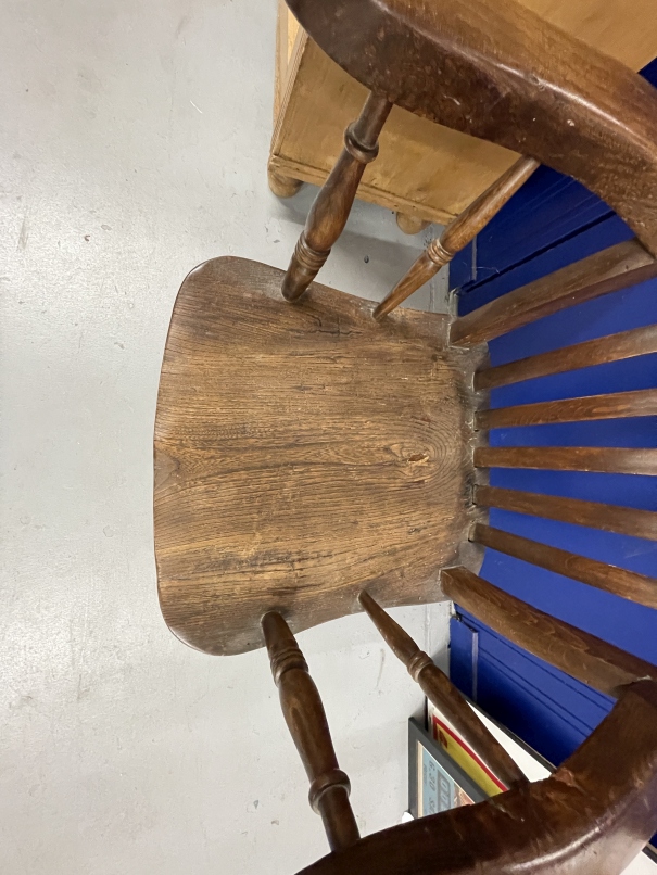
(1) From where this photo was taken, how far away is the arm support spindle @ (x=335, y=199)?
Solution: About 47.3 cm
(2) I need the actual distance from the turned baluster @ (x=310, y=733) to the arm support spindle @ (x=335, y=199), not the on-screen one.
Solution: About 41.0 cm
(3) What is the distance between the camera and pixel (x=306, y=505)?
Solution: About 59.6 cm
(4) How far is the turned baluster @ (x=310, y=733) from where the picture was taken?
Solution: About 45.4 cm
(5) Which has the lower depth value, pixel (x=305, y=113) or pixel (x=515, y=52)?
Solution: Pixel (x=515, y=52)
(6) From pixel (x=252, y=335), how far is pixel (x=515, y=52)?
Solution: About 32.0 cm
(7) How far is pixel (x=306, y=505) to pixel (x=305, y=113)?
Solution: About 44.3 cm
